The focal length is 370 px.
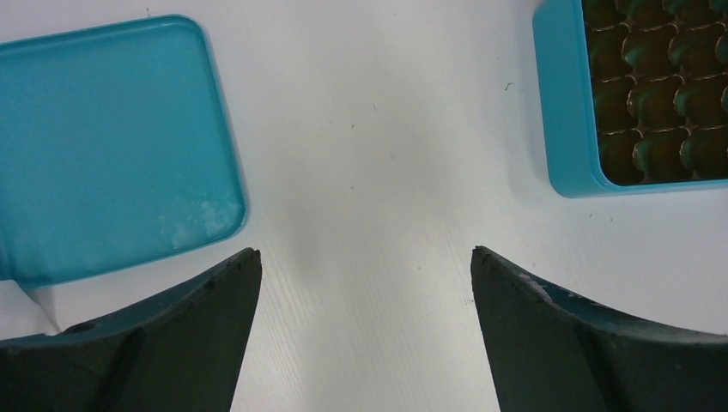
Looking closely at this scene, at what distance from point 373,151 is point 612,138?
187mm

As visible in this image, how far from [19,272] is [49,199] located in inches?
2.32

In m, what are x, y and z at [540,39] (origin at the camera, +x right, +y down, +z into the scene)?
(0.150, -0.147, 0.323)

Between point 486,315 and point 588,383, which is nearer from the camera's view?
point 588,383

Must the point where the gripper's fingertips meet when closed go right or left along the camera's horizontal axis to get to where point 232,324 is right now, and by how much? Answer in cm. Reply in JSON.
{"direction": "left", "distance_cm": 4.1}

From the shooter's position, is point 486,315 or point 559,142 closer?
point 486,315

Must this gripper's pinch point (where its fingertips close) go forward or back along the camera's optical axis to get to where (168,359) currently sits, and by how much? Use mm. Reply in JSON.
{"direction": "back", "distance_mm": 70}

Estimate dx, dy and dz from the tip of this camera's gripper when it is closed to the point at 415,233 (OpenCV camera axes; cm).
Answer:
(4.0, 0.4, 16.3)

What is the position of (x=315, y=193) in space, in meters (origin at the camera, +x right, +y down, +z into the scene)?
(-0.045, -0.011, 0.306)

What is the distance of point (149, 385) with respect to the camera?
0.073m

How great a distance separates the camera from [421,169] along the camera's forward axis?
0.316 meters

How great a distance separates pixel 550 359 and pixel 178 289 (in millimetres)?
94

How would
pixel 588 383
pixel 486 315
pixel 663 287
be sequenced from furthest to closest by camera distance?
pixel 663 287
pixel 486 315
pixel 588 383

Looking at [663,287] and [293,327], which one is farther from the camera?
[663,287]

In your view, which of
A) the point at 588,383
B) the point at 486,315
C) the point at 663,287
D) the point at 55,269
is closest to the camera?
the point at 588,383

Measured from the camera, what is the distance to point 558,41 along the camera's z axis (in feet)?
0.980

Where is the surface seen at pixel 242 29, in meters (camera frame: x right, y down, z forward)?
(-0.107, -0.149, 0.309)

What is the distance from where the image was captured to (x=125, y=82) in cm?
29.6

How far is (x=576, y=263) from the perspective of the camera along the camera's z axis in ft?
1.065

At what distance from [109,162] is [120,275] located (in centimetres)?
8.9

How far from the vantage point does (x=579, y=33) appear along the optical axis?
277 mm

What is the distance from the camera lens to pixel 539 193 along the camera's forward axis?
32.5cm

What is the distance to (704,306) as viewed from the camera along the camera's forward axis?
1.099ft

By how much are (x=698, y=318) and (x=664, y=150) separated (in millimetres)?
168

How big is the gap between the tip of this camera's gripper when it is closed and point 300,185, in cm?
17.0

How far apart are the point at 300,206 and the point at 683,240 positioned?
1.143 ft

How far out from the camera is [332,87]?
313mm
